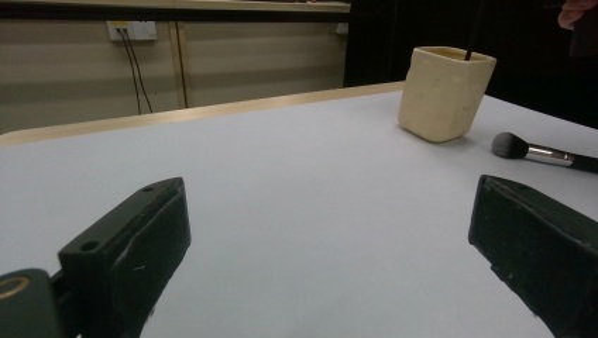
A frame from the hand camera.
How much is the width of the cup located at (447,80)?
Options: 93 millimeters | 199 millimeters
93 millimeters
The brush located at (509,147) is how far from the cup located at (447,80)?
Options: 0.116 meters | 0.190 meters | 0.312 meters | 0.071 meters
0.116 meters
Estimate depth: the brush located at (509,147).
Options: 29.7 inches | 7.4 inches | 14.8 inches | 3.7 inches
14.8 inches
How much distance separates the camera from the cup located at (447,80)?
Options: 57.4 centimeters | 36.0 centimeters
36.0 centimeters
